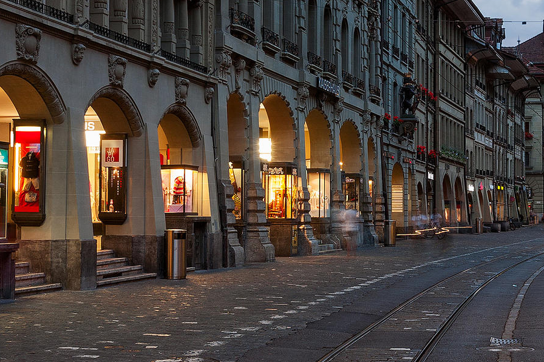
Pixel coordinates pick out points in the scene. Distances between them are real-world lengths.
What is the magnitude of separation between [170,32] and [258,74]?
6.97 meters

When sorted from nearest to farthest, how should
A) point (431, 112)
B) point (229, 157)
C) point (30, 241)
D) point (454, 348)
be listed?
point (454, 348) < point (30, 241) < point (229, 157) < point (431, 112)

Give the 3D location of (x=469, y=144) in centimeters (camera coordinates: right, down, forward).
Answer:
(1381, -259, 7843)

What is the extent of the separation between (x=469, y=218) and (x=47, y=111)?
59289 mm

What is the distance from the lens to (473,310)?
17928mm

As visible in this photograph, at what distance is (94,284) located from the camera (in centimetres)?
2248

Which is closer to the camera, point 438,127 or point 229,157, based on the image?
point 229,157

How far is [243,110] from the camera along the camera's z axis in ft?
111

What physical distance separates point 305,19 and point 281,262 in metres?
10.1

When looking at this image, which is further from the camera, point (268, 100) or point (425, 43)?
point (425, 43)

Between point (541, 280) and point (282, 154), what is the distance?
1424cm

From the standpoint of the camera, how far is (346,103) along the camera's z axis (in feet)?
149

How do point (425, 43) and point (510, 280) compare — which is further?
point (425, 43)

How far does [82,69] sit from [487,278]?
34.4 feet

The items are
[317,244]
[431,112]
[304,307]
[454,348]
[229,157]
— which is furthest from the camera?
[431,112]

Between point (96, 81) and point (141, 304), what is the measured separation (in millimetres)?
6315

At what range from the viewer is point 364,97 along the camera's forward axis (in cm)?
4833

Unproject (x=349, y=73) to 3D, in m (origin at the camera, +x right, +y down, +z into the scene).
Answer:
(3.20, -4.47, 46.38)

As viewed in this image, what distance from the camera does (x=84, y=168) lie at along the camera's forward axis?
22.5m

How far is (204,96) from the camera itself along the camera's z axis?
3022cm

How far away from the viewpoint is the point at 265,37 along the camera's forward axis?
3501cm

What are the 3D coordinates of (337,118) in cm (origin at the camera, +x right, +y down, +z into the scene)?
(256, -245, 4398)

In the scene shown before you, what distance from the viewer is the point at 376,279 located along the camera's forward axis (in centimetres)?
2533
